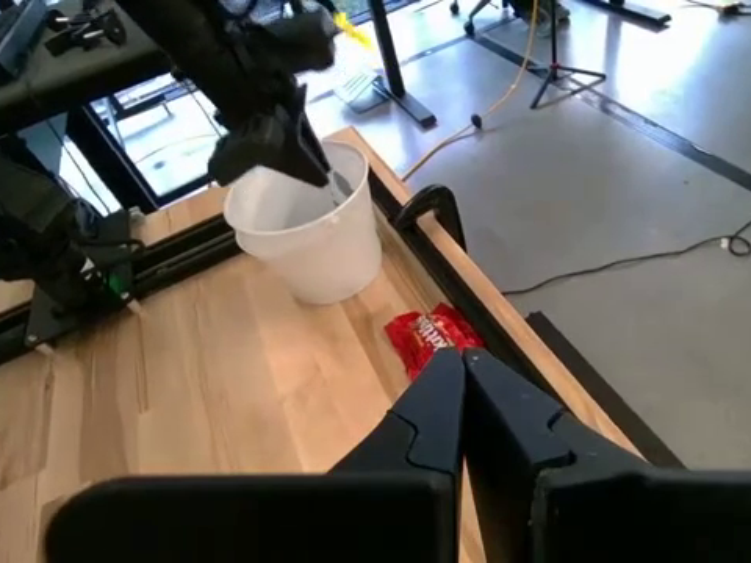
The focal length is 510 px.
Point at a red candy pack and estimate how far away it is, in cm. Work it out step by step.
Pixel: (420, 333)
Endpoints: (397, 352), (463, 319)
Apparent size = √((463 − 397)² + (352 − 319)²) = 74 px
Actual size ≈ 6.7 cm
Distance = focal length × actual size / apparent size = 510 × 6.7 / 74 = 46.2 cm
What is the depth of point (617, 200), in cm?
182.1
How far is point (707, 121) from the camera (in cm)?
202.3
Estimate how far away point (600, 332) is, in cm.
146.4
